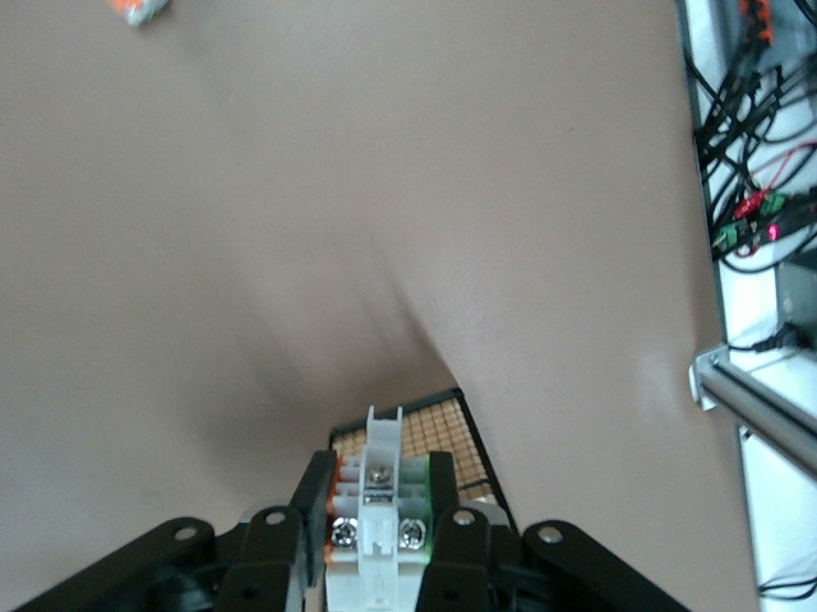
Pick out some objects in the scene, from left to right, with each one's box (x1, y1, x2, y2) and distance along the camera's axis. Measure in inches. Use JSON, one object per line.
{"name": "orange and white object", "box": [324, 408, 433, 612], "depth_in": 5.2}
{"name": "metal rod", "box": [698, 361, 817, 479], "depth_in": 18.7}

